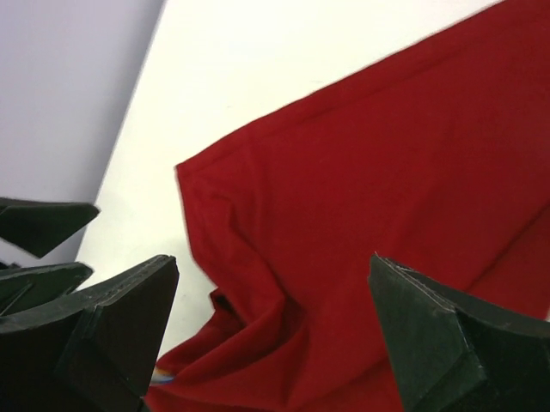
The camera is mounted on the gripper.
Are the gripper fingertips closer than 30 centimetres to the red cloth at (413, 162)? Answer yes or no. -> yes
